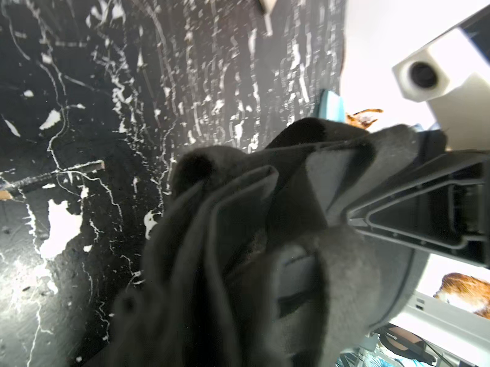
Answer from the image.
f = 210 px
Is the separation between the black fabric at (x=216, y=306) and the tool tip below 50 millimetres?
Yes.
